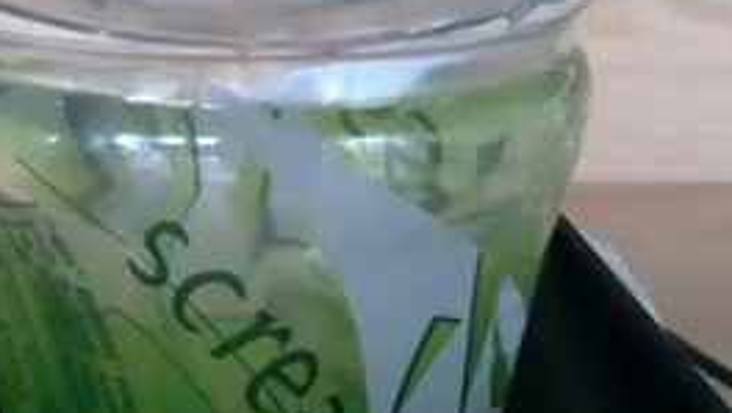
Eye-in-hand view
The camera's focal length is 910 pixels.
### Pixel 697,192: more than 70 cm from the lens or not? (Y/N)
N

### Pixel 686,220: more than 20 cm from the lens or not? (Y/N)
Y

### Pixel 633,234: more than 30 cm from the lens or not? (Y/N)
Y

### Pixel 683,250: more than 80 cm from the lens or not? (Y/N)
N

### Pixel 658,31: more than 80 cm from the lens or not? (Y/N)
N

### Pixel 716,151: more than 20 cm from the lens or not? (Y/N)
Y

